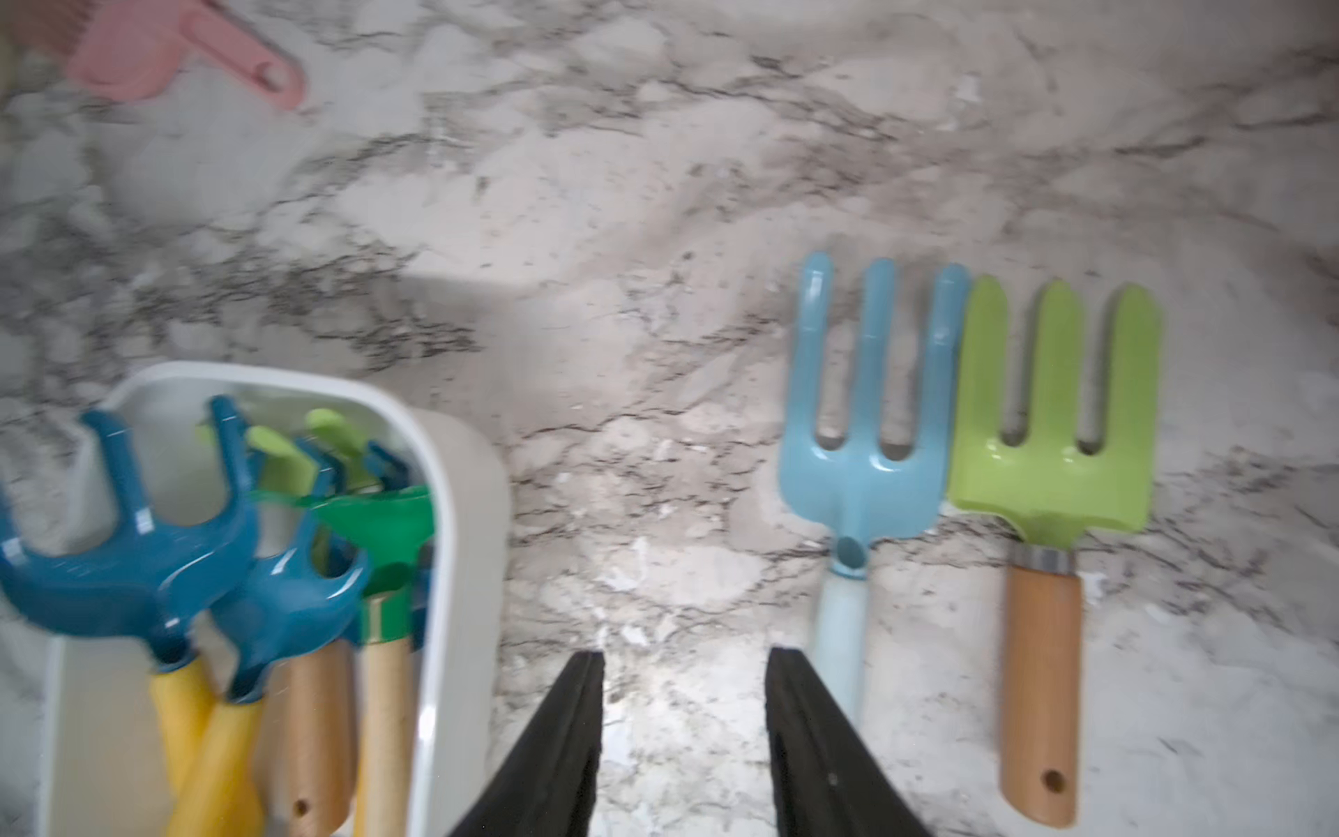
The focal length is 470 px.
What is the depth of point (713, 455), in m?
0.201
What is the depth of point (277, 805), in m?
0.217
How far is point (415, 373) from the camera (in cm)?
22.0
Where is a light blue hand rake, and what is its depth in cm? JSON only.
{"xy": [876, 498], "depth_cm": 18.2}
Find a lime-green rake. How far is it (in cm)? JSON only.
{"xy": [1057, 489], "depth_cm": 17.4}
